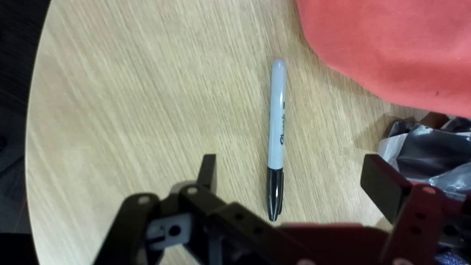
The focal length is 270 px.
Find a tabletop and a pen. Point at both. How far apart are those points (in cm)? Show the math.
Tabletop: pixel (147, 110), depth ≈ 20.6 cm
Pen: pixel (277, 136), depth ≈ 20.1 cm
Difference across the image ≈ 10.0 cm
Depth difference = 20.6 − 20.1 = 0.5 cm
Distance = √(difference across the image² + depth difference²) = √(10.0² + 0.5²) = 10.0 cm
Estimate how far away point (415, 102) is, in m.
0.19
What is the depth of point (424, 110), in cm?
20.9
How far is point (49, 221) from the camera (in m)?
0.24
